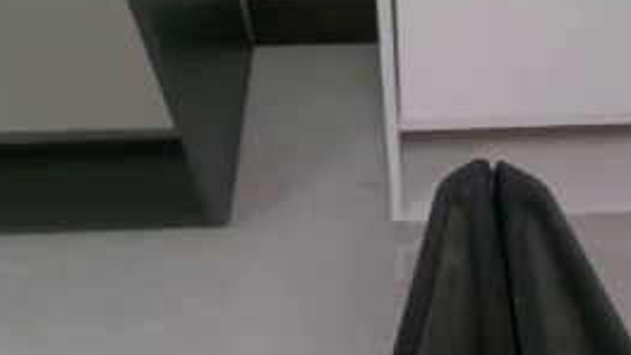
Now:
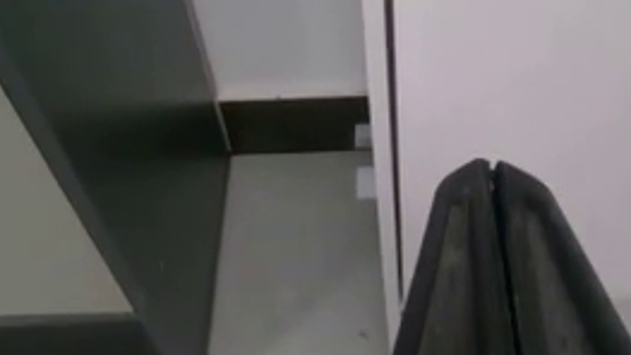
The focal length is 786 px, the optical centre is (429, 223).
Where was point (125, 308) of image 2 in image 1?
[170, 127]
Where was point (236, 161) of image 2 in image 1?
[257, 52]
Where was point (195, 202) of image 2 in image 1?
[225, 66]
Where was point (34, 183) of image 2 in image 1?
out of view
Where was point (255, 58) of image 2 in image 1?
out of view
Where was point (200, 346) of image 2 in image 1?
[228, 189]
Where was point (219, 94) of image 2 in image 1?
out of view
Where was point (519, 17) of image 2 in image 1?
out of view
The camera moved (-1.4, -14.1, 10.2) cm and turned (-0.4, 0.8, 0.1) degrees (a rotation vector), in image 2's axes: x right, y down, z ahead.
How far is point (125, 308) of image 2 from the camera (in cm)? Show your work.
Same point in image 1: (170, 127)
Lens distortion: small
Corrected for the turn = (170, 127) rotated by (0.4, -0.8, -0.1) degrees = (157, 121)
Shift in y = 121 - 308 = -187 px
Pixels from centre = 121 - 223 = -102 px
Depth = (focal length × move down - pixels from centre × move ahead) / shift = (786 × (-14.1) - (-102) × 10.2) / (-187) = (-11082.6 - (-1040.4)) / (-187) = -10042.2 / (-187) = 53.7 cm
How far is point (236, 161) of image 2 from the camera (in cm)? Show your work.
Same point in image 1: (257, 52)
Lens distortion: small
Corrected for the turn = (257, 52) rotated by (0.4, -0.8, -0.1) degrees = (245, 46)
Shift in y = 46 - 161 = -115 px
Pixels from centre = 46 - 223 = -177 px
Depth = (focal length × move down - pixels from centre × move ahead) / shift = (786 × (-14.1) - (-177) × 10.2) / (-115) = (-11082.6 - (-1805.4)) / (-115) = -9277.2 / (-115) = 80.7 cm
